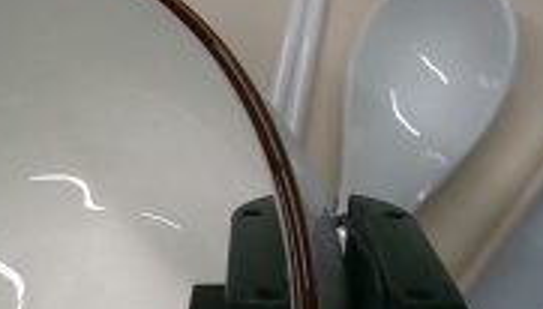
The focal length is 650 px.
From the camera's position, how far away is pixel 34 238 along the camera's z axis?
17.4cm

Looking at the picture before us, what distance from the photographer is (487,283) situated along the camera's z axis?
0.164m

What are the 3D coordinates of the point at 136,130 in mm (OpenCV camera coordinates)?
(-31, -5, 152)

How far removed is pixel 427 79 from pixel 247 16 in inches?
2.72

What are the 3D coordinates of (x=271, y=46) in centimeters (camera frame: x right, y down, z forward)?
(0.0, -3.3, 21.0)

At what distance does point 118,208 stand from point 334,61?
0.259 ft

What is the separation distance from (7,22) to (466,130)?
111 mm

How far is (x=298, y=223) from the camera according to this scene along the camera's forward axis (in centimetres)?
8.3

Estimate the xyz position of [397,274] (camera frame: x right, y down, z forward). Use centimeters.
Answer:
(1.6, 1.5, 8.1)

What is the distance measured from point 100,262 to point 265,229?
9.1 centimetres

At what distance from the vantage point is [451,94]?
17.3cm

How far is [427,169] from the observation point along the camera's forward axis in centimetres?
17.1

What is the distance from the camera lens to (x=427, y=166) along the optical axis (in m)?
0.171

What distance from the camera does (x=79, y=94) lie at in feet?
0.489

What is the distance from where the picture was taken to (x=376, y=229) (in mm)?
95

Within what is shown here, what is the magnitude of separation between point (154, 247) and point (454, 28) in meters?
0.096

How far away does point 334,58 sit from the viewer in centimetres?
20.2

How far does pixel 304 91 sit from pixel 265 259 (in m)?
0.117
